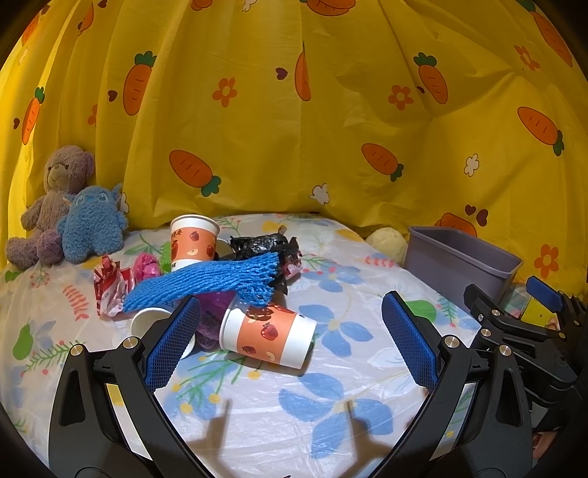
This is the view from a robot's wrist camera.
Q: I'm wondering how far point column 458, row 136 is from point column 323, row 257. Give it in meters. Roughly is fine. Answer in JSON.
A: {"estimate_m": 0.57}
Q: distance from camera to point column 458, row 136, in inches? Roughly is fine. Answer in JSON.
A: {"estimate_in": 19}
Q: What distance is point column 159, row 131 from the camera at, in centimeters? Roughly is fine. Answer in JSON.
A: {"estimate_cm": 41}
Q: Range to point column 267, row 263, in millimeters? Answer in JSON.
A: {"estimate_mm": 214}
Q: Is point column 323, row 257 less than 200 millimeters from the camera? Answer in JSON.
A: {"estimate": false}
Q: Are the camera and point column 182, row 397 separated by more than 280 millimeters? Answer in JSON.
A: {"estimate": false}
